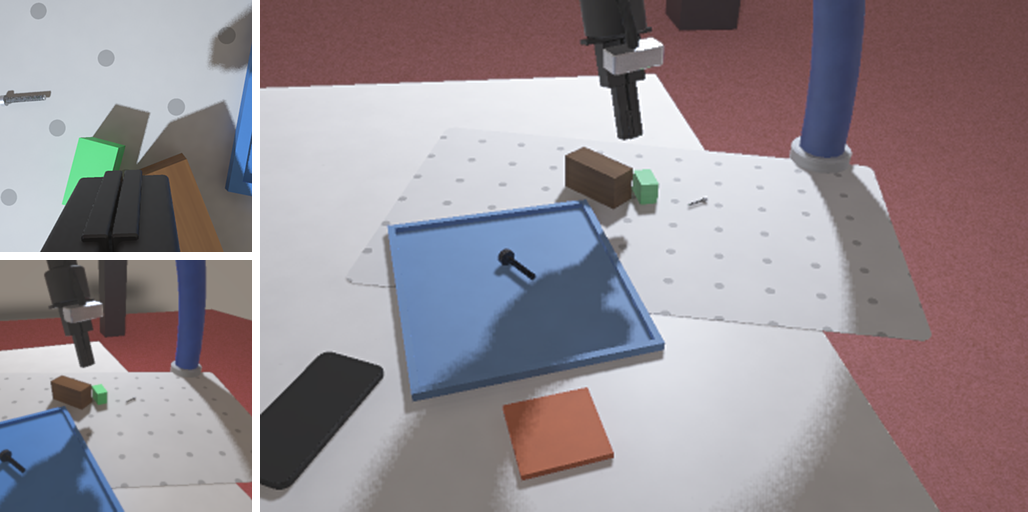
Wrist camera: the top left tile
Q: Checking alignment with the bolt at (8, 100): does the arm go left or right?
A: Left
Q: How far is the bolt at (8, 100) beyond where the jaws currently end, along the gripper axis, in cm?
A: 10.4 cm
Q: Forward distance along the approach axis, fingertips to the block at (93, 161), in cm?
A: 6.6 cm
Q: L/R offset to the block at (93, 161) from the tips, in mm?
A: 24 mm left
